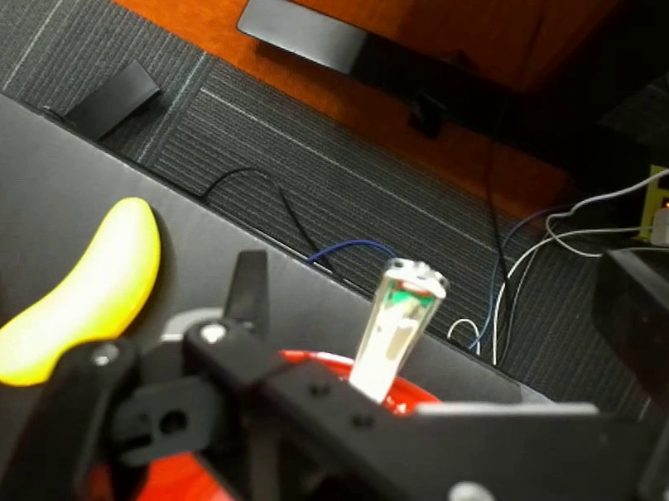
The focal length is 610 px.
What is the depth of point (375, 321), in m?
0.16
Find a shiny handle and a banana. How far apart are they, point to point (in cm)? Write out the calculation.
Shiny handle: pixel (396, 331), depth ≈ 15.8 cm
Banana: pixel (88, 302), depth ≈ 23.2 cm
Offset across the image ≈ 10.8 cm
Depth offset = 23.2 − 15.8 = 7.4 cm
Straight-line distance = √(offset across the image² + depth offset²) = √(10.8² + 7.4²) = 13.1 cm
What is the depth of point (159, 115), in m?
1.09
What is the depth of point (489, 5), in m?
1.09
